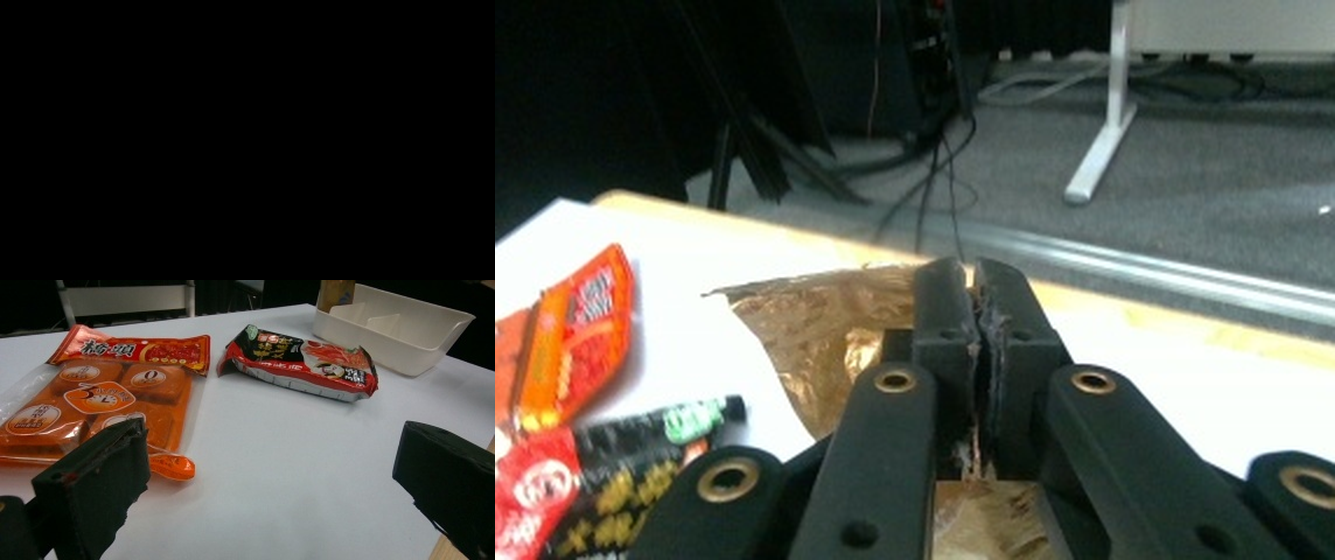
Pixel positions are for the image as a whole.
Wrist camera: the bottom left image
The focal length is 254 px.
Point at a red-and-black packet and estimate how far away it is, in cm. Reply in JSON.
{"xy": [304, 362], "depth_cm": 33.6}
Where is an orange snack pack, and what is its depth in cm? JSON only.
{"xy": [99, 402], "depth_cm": 22.6}
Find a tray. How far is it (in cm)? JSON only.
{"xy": [402, 350], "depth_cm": 39.5}
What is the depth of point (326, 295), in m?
0.478
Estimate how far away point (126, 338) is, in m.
0.362
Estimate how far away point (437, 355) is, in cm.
39.1
